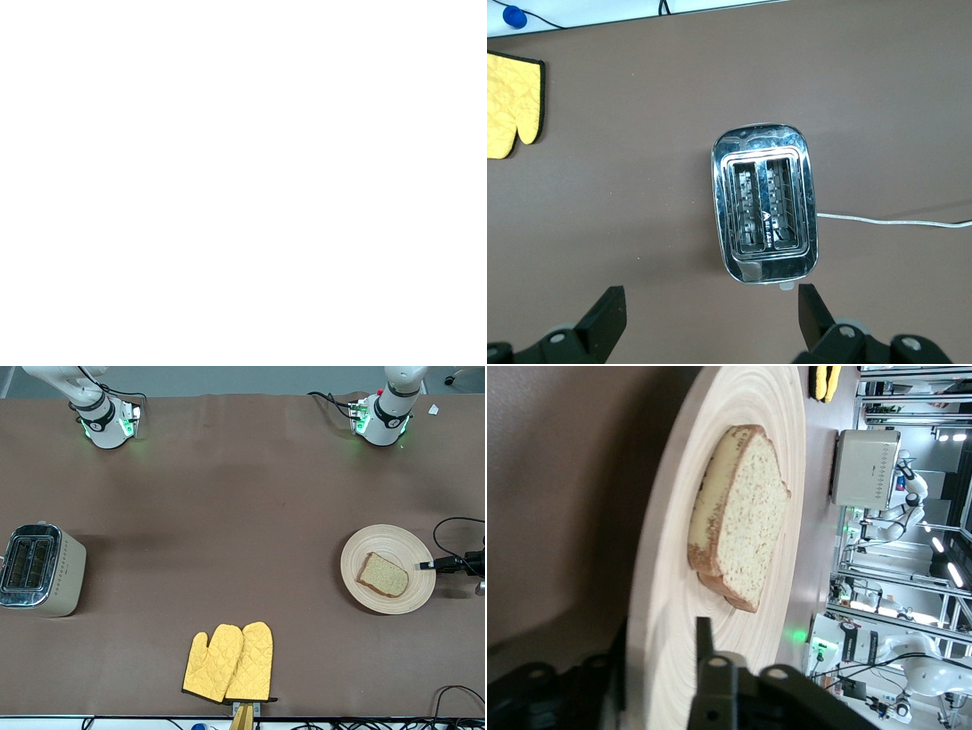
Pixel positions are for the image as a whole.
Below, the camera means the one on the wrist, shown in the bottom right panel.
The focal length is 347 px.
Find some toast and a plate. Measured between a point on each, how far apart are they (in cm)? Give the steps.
Toast: at (744, 517), depth: about 22.9 cm
Plate: at (744, 386), depth: about 21.0 cm
Difference in the image plane: about 7.9 cm
Depth difference = 22.9 - 21.0 = 1.9 cm
Straight-line distance = sqrt(difference in the image plane^2 + depth difference^2) = sqrt(7.9^2 + 1.9^2) = 8.1 cm
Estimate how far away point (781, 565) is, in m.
0.39
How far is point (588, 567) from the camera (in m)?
0.16
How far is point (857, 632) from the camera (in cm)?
115.9
